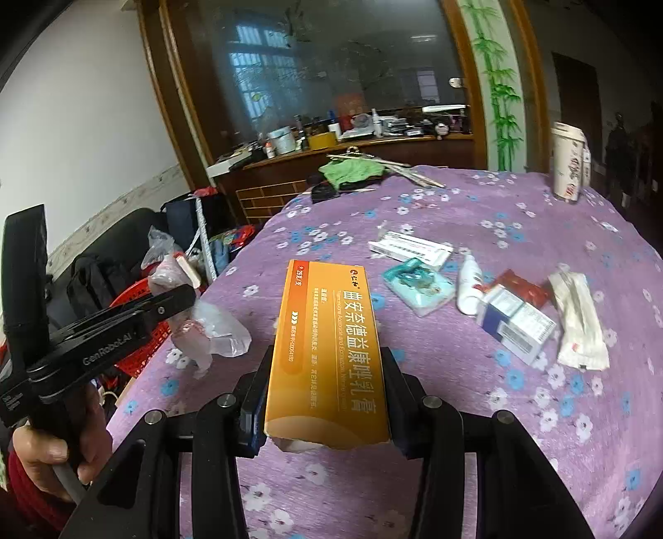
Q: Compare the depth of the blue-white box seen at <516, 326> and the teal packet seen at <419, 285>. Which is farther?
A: The teal packet.
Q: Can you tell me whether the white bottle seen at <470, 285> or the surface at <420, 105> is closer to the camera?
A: The white bottle seen at <470, 285>.
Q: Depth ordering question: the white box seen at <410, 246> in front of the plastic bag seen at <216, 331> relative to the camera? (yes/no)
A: No.
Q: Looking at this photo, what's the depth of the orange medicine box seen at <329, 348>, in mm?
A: 102 mm.
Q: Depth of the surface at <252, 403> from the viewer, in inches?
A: 3.0 in.
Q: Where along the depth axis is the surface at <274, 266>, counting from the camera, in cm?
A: 40.9 cm.
